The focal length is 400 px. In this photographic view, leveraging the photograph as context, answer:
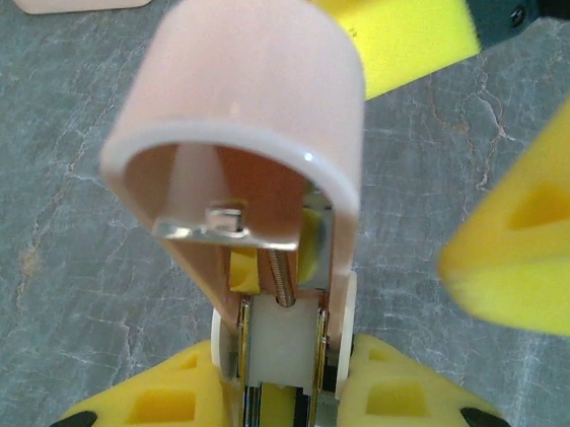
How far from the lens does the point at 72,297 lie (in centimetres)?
22.3

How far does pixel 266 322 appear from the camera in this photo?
3.23 inches

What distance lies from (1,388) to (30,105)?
19.6cm

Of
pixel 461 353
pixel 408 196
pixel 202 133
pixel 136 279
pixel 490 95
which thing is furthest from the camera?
pixel 490 95

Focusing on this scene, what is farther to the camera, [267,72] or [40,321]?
[40,321]

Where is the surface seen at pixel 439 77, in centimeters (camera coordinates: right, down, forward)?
(11.4, -10.0, 29.3)

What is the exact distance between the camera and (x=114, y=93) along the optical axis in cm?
29.4

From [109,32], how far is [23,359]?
10.06 inches

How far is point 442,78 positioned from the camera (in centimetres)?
29.2

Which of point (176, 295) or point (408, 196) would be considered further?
point (408, 196)

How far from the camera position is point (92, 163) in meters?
0.27

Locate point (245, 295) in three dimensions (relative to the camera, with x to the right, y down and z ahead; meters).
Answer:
(-0.008, 0.016, 0.079)

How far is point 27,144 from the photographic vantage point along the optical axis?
0.27m

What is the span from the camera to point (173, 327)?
21.4cm

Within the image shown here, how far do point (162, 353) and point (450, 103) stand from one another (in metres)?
0.25

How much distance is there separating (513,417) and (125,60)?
13.47 inches

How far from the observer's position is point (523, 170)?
0.04 m

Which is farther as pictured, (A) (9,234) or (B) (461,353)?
(A) (9,234)

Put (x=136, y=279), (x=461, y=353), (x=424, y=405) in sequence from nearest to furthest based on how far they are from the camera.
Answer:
(x=424, y=405)
(x=461, y=353)
(x=136, y=279)

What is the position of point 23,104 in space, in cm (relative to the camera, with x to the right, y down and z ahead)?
(-19.3, -8.0, 29.2)

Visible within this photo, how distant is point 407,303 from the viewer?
21.6 centimetres

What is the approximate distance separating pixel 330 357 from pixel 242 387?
0.02m

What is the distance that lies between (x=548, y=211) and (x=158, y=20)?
35.9 centimetres
